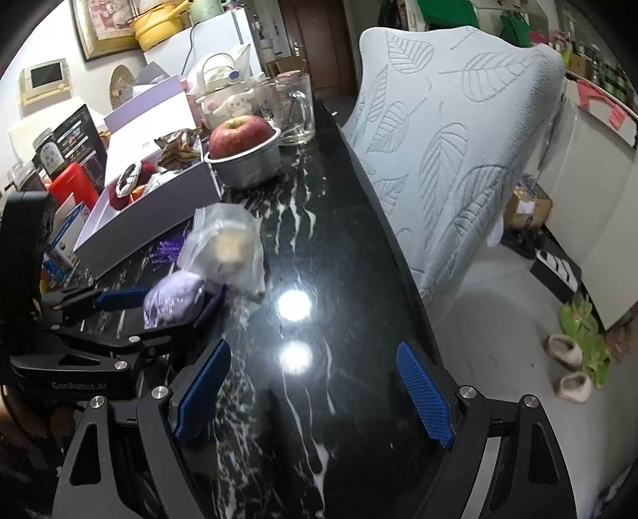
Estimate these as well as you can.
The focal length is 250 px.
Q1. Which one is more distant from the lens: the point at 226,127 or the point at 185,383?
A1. the point at 226,127

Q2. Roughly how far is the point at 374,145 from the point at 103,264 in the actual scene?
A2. 0.492 meters

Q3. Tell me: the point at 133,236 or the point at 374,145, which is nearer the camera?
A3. the point at 133,236

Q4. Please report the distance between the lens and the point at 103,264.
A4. 0.242 meters

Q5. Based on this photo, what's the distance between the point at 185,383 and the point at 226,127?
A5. 0.269 meters

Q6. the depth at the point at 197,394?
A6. 0.076 meters

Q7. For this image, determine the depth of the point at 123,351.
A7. 0.096 meters

